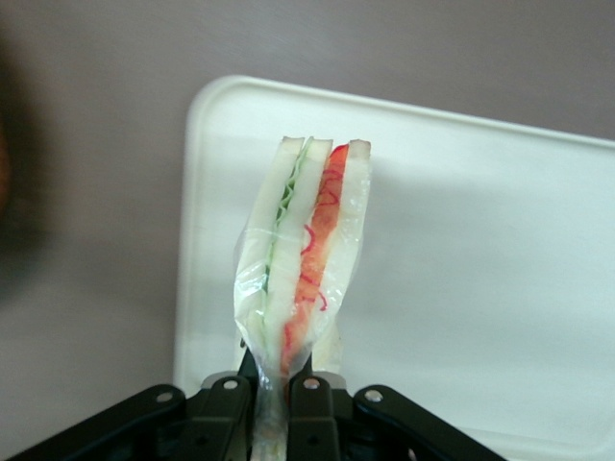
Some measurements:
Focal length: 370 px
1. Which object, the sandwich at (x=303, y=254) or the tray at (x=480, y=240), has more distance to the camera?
the tray
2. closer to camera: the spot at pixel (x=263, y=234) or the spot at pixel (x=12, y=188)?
the spot at pixel (x=263, y=234)
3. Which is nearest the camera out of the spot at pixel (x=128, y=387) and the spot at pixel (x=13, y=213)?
the spot at pixel (x=13, y=213)
